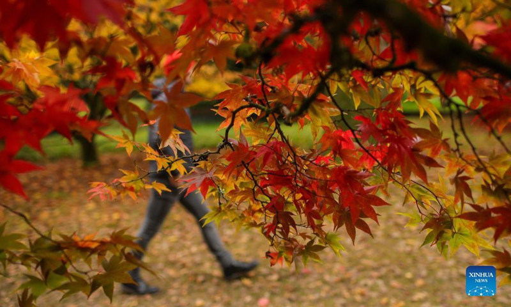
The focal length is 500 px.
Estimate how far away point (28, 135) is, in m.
1.581
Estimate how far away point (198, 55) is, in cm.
164.0
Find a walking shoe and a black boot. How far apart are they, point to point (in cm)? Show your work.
Walking shoe: at (238, 269), depth ≈ 341.5 cm
Black boot: at (138, 286), depth ≈ 327.9 cm
Gap across the image ≈ 66.3 cm
Depth gap = 341.5 - 327.9 = 13.6 cm
Total distance = √(gap across the image² + depth gap²) = √(66.3² + 13.6²) = 67.7 cm
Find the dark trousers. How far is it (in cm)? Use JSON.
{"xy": [171, 198], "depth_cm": 324.2}
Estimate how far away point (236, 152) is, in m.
1.951
